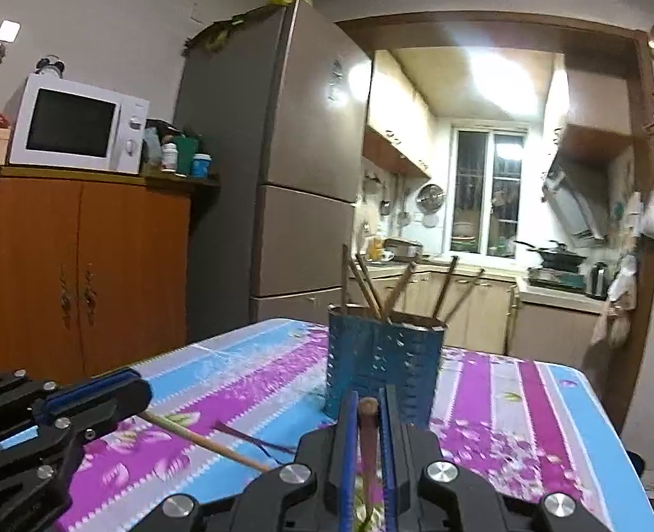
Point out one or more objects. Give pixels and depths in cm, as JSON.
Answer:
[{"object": "white microwave", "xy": [78, 124], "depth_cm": 81.3}]

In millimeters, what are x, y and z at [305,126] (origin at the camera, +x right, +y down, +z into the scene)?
(-80, -478, 1231)

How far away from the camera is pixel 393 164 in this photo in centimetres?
323.7

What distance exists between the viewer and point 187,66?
1.41 m

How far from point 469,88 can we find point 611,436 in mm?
3068

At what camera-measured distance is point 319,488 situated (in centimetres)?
7.3

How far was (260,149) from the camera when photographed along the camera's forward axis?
44.98 inches

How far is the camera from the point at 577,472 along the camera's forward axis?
31.2 centimetres

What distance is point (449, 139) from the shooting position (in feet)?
11.93

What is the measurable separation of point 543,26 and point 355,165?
1.14m

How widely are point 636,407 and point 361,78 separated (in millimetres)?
1848

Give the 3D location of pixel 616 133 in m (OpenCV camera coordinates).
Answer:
(1.385, -0.714, 1.374)

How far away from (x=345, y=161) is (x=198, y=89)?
0.68 m

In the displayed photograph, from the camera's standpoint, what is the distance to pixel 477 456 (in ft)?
1.21

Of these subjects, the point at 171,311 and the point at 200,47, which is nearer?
the point at 171,311

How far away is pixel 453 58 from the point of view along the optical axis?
2310 millimetres

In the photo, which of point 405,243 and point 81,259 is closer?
point 81,259

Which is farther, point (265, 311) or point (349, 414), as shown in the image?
point (265, 311)
